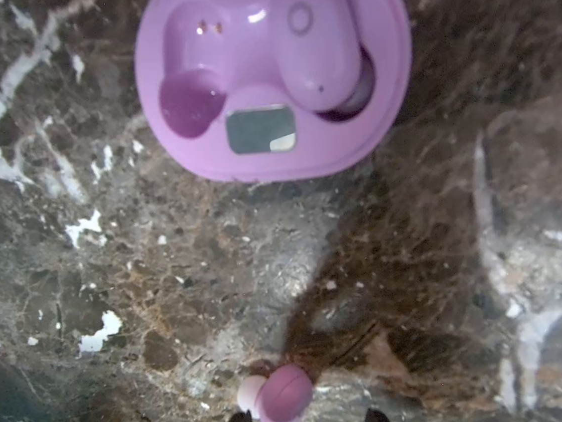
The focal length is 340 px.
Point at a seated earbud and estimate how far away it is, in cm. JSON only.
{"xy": [316, 47], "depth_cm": 5.8}
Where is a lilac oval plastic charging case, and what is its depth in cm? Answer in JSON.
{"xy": [230, 123], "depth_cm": 7.2}
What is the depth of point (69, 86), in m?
0.102
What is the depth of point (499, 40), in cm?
6.9
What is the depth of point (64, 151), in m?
0.111
